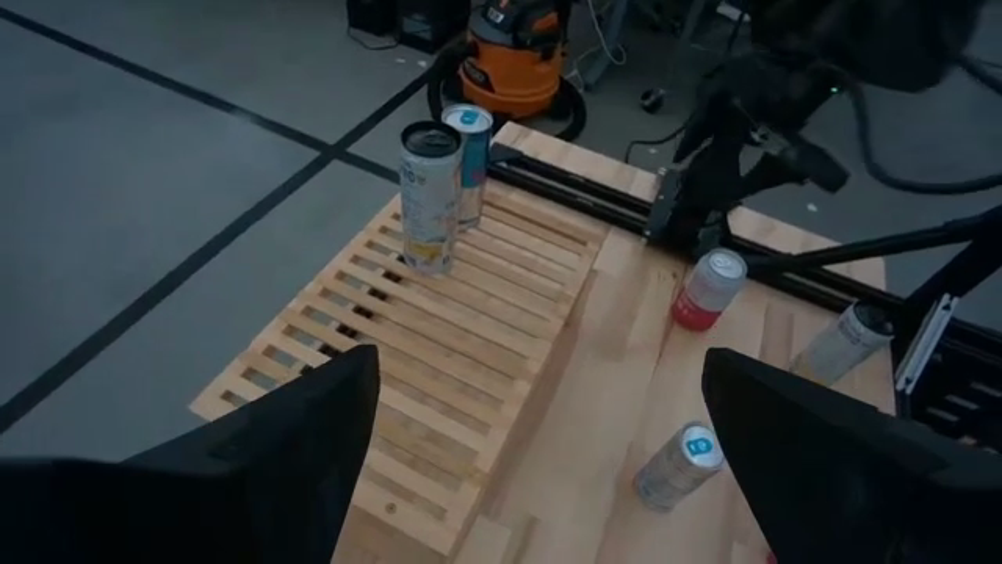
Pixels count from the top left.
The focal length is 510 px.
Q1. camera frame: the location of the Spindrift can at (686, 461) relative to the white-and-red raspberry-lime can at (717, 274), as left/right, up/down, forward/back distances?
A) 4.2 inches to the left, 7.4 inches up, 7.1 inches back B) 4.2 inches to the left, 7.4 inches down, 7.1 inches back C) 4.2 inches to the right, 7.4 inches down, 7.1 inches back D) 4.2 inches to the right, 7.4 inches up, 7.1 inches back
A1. B)

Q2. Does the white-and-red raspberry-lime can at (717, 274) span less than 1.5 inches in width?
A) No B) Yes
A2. A)

